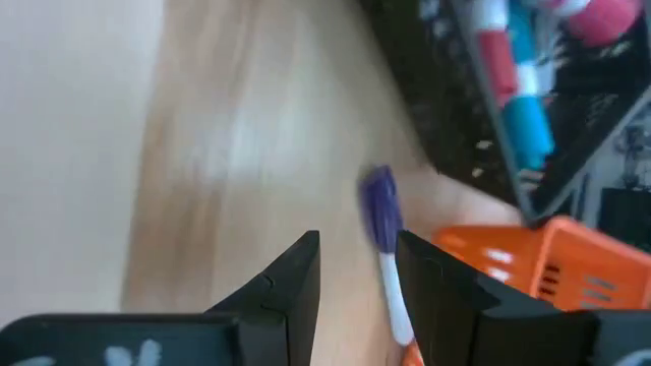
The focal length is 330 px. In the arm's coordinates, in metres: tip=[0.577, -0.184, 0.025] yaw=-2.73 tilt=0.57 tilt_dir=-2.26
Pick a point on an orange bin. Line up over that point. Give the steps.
Orange bin: pixel (561, 262)
Spot straight below the gripper: (316, 222)
Gap right in the picture ≈ 0.155 m
Gap up in the picture ≈ -0.038 m
Picture right, in the arm's axes = (cos(yaw), sin(yaw)) = (cos(-2.73), sin(-2.73)) = (-0.916, -0.400)
Picture up, in the arm's axes = (-sin(yaw), cos(yaw)) = (0.400, -0.916)
Move = gap right · picture right + gap up · picture up = 0.155 · (-0.916, -0.400) + (-0.038) · (0.400, -0.916) = (-0.157, -0.027) m
Target = tip + move = (0.577, -0.184) + (-0.157, -0.027) = (0.420, -0.211) m
Distance to move = √((-0.157)² + (-0.027)²) = 0.159 m
Already lined up (within 0.02 m)? 0.159 ≥ 0.02, so no
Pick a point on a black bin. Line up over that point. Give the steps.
Black bin: pixel (600, 95)
Spot straight below the gripper: (316, 222)
Gap right in the picture ≈ 0.129 m
Gap up in the picture ≈ 0.055 m
Picture right, in the arm's axes = (cos(yaw), sin(yaw)) = (cos(-2.73), sin(-2.73)) = (-0.916, -0.400)
Picture up, in the arm's axes = (-sin(yaw), cos(yaw)) = (0.400, -0.916)
Move = gap right · picture right + gap up · picture up = 0.129 · (-0.916, -0.400) + 0.055 · (0.400, -0.916) = (-0.096, -0.102) m
Target = tip + move = (0.577, -0.184) + (-0.096, -0.102) = (0.481, -0.286) m
Distance to move = √((-0.096)² + (-0.102)²) = 0.140 m
Already lined up (within 0.02 m)? 0.140 ≥ 0.02, so no
